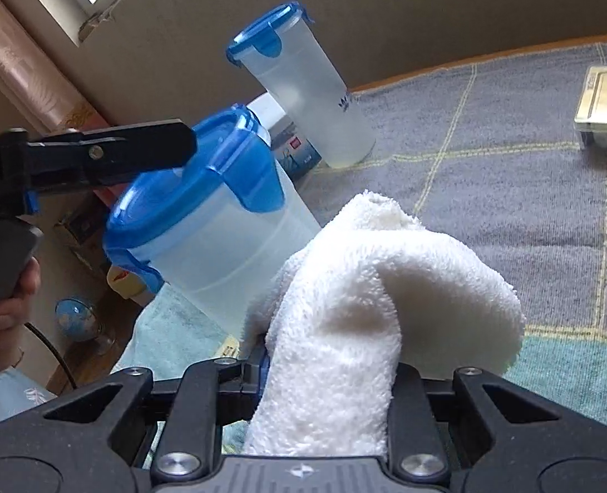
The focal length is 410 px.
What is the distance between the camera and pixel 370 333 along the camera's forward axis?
0.09 m

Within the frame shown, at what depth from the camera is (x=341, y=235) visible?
10.9 cm

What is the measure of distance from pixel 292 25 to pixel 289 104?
7.8 centimetres

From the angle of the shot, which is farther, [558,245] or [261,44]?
[261,44]

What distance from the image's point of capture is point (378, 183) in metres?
0.37

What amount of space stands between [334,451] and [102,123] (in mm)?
1438

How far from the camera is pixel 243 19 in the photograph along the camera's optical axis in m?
0.75

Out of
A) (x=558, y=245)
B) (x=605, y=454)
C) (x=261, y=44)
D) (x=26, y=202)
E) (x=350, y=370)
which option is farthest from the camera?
(x=261, y=44)

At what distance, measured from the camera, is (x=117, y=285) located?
131.1 centimetres

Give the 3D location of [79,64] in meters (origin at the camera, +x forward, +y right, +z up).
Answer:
(1.086, -0.708, 0.576)

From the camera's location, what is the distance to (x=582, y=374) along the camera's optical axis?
16.2 cm

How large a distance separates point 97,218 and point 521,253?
61.64 inches

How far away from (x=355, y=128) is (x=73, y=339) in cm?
156.3

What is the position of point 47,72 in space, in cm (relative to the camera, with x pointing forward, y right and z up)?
(109.3, -84.2, 57.6)

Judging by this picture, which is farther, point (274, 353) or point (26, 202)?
point (26, 202)

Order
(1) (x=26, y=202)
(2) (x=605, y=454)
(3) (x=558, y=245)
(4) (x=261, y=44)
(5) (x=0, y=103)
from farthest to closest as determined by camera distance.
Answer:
(5) (x=0, y=103) → (4) (x=261, y=44) → (3) (x=558, y=245) → (1) (x=26, y=202) → (2) (x=605, y=454)

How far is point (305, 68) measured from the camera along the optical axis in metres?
0.35

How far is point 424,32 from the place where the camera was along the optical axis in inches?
24.46

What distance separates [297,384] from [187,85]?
3.451ft

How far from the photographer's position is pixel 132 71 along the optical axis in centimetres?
102.6

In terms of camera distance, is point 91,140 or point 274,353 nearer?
point 274,353

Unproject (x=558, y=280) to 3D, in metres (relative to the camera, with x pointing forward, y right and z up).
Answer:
(0.205, 0.145, -0.019)

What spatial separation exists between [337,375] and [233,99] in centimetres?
97.6
